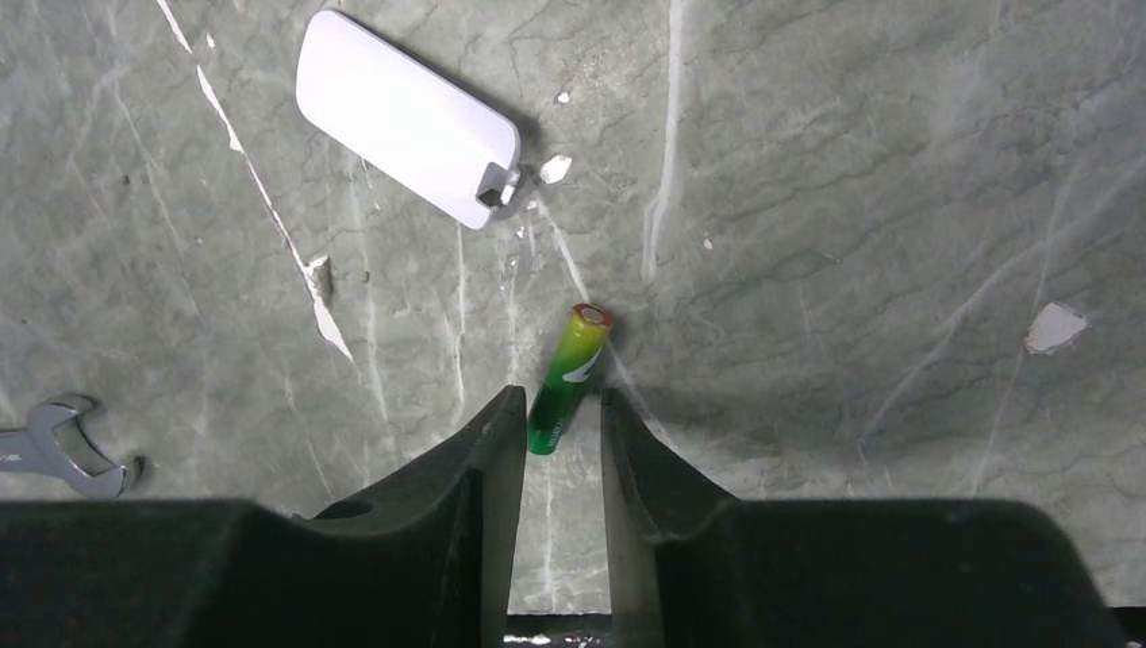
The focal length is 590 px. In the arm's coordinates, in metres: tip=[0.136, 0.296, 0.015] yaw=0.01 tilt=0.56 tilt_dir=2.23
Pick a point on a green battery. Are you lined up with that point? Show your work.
Green battery: pixel (591, 320)
Spot straight below the gripper: (561, 394)
Gap right in the image ≈ 0.008 m
Gap up in the image ≈ 0.023 m
Image right, in the arm's axes = (cos(yaw), sin(yaw)) = (cos(0.01), sin(0.01)) = (1.000, 0.010)
Image up, in the arm's axes = (-sin(yaw), cos(yaw)) = (-0.010, 1.000)
Move = gap right * image right + gap up * image up = 0.008 * (1.000, 0.010) + 0.023 * (-0.010, 1.000) = (0.008, 0.023) m
New position = tip + move = (0.136, 0.296) + (0.008, 0.023) = (0.144, 0.319) m
Distance to move = sqrt(0.008^2 + 0.023^2) = 0.024 m
Lined up (within 0.02 m)? 0.024 >= 0.02, so no
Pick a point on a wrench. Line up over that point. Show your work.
Wrench: pixel (45, 448)
Spot straight below the gripper: (561, 394)
Gap right in the image ≈ -0.226 m
Gap up in the image ≈ -0.069 m
Image right, in the arm's axes = (cos(yaw), sin(yaw)) = (cos(0.01), sin(0.01)) = (1.000, 0.010)
Image up, in the arm's axes = (-sin(yaw), cos(yaw)) = (-0.010, 1.000)
Move = gap right * image right + gap up * image up = -0.226 * (1.000, 0.010) + (-0.069) * (-0.010, 1.000) = (-0.225, -0.071) m
New position = tip + move = (0.136, 0.296) + (-0.225, -0.071) = (-0.089, 0.225) m
Distance to move = sqrt((-0.225)^2 + (-0.071)^2) = 0.236 m
Already lined up (within 0.02 m)? 0.236 >= 0.02, so no
